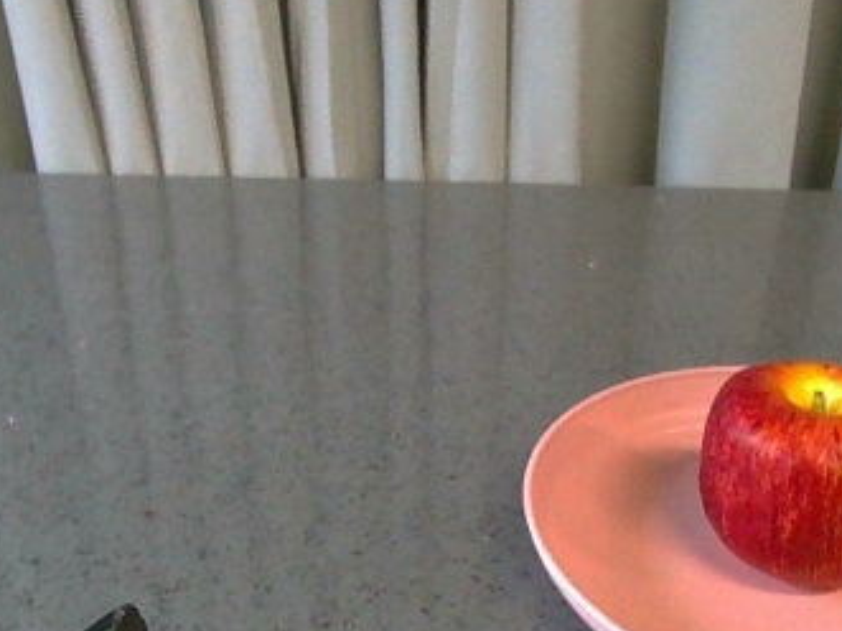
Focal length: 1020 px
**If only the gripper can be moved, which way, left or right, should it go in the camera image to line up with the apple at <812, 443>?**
right

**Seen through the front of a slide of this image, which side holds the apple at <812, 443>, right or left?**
right

